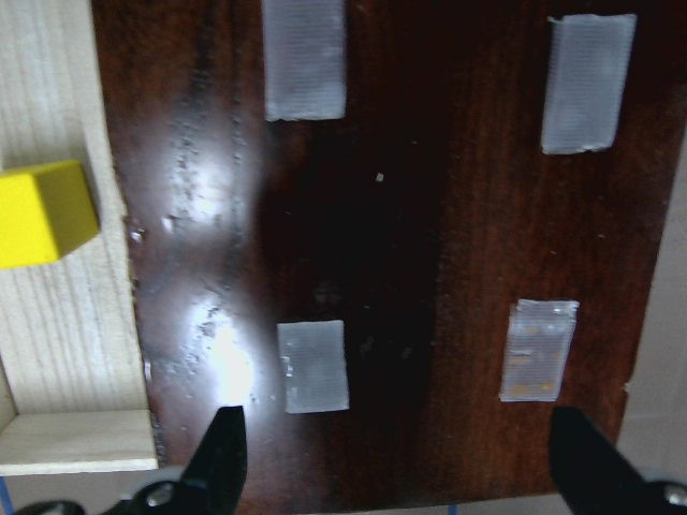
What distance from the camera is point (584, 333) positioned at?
0.25m

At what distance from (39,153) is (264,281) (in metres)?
0.16

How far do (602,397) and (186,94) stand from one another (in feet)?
0.83

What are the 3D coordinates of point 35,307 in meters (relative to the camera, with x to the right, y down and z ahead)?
(-0.211, 0.034, 0.333)

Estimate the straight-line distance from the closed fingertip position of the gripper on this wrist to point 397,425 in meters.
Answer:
0.12

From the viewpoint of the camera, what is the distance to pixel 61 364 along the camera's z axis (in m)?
0.35

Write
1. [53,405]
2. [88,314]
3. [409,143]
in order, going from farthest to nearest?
[53,405] → [88,314] → [409,143]

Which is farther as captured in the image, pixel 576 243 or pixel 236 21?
pixel 576 243

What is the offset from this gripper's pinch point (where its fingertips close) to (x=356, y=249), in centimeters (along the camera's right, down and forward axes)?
(-0.9, -4.2, 7.1)

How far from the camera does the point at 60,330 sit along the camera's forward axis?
338 millimetres

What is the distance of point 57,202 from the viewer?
0.26m

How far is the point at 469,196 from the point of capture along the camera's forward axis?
0.23m

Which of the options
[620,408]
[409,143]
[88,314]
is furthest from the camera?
[88,314]

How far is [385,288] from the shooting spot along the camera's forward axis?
23.7cm

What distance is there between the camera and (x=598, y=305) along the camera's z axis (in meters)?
0.25

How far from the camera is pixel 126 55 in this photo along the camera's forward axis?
195 millimetres

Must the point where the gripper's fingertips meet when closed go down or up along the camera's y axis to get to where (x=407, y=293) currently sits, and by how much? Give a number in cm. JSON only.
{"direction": "up", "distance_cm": 2.1}

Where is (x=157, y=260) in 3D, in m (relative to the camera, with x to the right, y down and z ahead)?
(-0.087, 0.002, 0.223)

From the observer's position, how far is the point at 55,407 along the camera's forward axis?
1.186ft

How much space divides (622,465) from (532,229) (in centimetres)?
14.0

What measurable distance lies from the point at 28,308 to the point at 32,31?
17.6 cm

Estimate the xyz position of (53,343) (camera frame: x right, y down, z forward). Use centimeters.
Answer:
(-20.4, 6.0, 34.1)

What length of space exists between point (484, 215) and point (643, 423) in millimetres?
437

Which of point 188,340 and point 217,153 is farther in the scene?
point 188,340

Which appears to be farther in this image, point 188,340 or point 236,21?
point 188,340

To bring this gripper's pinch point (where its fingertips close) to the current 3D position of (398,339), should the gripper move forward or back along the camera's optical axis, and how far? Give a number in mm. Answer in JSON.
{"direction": "forward", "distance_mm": 88}

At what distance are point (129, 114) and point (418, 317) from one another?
15.5 cm
